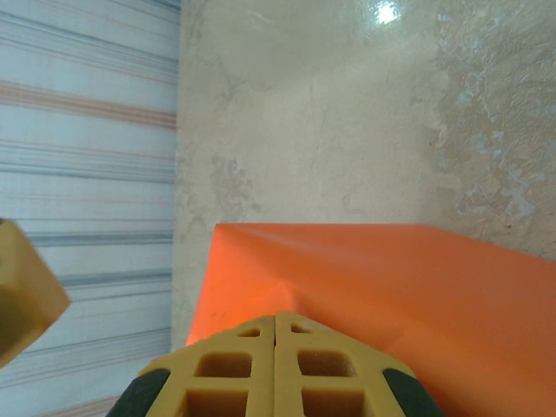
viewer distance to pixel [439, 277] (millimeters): 110
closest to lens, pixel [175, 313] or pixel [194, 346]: pixel [194, 346]
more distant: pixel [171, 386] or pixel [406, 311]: pixel [406, 311]
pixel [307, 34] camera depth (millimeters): 329
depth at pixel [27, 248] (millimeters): 96
